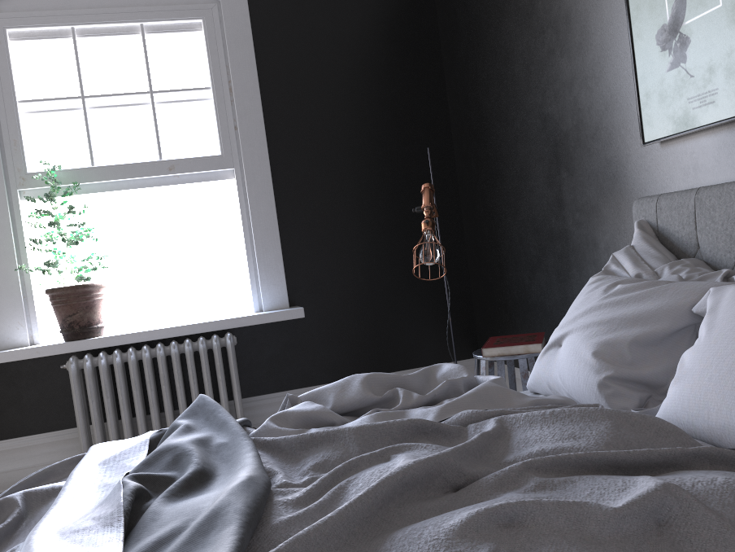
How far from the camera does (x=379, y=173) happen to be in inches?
207

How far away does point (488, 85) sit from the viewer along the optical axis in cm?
466

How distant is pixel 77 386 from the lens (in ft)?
14.5

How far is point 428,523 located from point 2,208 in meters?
4.07

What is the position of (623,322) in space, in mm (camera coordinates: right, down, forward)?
(843, 151, 2368)

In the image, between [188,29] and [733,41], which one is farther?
[188,29]

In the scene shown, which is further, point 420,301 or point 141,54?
point 420,301

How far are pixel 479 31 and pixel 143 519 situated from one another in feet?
13.0

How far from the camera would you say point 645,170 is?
3213 mm

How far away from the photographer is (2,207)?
4.53 m

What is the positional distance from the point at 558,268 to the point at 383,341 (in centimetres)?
161

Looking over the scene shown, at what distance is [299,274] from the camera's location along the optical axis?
511cm

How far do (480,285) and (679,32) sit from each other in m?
2.65

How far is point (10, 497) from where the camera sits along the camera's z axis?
1886 millimetres

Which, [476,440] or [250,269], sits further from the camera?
[250,269]

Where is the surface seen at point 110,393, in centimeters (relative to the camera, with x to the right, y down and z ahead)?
(-159, 73, 448)

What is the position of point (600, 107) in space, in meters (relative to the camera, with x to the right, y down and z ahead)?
(1.13, -0.81, 3.48)

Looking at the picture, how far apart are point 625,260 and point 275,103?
3.04m

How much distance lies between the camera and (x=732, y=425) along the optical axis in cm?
170

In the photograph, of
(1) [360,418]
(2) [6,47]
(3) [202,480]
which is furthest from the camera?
(2) [6,47]

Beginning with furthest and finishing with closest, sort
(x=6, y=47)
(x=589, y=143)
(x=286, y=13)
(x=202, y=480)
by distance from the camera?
1. (x=286, y=13)
2. (x=6, y=47)
3. (x=589, y=143)
4. (x=202, y=480)

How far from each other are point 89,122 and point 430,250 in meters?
2.49

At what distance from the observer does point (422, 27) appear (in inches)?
210
